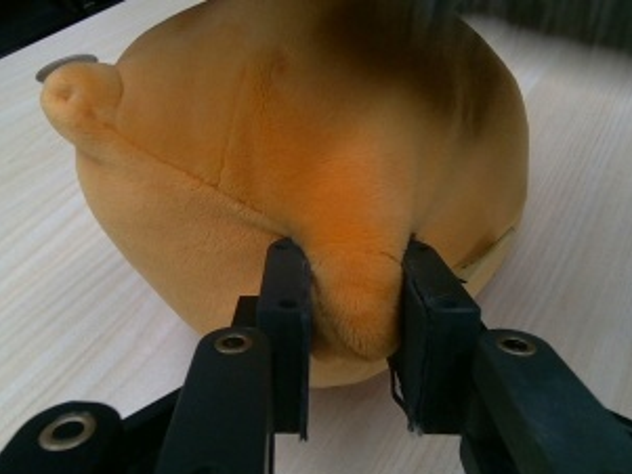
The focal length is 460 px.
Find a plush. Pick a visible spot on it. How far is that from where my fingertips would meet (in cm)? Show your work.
Where the fingertips would meet: at (347, 281), depth: about 11.4 cm
Plush: at (309, 120), depth: about 9.8 cm
Forward = object depth - fingertip depth = 9.8 - 11.4 = -1.6 cm
Right of the fingertips: about -0.9 cm
Down from the fingertips: about -3.6 cm
Distance = sqrt(forward^2 + right^2 + down^2) = sqrt((-1.6)^2 + (-0.9)^2 + (-3.6)^2) = 4.0 cm
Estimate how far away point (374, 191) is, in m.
0.089
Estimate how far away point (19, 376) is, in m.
0.174
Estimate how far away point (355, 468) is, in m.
0.138
